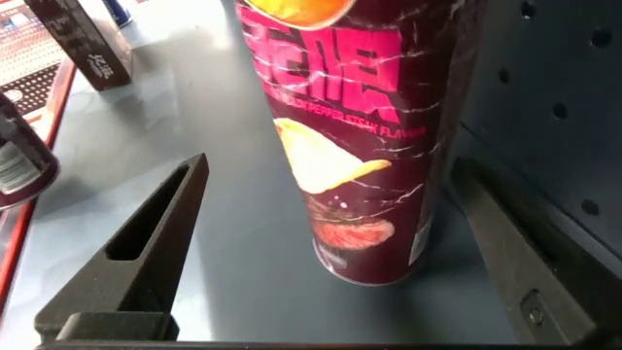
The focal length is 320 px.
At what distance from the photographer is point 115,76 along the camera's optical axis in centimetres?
35.7

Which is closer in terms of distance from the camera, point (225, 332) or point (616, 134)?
point (616, 134)

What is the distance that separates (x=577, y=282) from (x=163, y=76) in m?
0.388

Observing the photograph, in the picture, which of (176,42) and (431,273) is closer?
(431,273)

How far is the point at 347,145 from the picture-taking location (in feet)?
0.319

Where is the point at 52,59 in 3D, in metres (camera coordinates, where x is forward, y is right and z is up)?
(0.595, -0.488, 0.216)

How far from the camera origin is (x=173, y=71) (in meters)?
0.358

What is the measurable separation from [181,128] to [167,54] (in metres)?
0.156

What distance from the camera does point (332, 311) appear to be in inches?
6.60

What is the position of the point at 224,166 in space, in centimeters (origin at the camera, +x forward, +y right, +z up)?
(24.6, -6.7, 0.6)

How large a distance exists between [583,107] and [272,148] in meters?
0.189

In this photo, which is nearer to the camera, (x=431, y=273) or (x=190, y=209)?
(x=190, y=209)

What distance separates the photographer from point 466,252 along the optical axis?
0.171 m

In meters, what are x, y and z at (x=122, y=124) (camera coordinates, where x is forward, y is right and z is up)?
(0.310, -0.184, 0.048)

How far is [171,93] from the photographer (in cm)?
32.9

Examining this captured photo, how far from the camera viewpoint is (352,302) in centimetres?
16.8

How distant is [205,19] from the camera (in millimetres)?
431

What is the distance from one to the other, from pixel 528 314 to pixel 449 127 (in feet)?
0.176

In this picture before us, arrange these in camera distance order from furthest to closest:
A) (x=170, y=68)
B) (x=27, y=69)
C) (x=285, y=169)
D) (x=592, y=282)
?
(x=27, y=69)
(x=170, y=68)
(x=285, y=169)
(x=592, y=282)

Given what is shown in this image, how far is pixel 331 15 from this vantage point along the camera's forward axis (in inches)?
2.70

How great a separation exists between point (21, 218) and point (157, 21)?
0.333 m

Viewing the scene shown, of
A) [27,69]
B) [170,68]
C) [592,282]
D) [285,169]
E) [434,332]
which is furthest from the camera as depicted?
[27,69]

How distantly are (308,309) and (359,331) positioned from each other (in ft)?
0.093
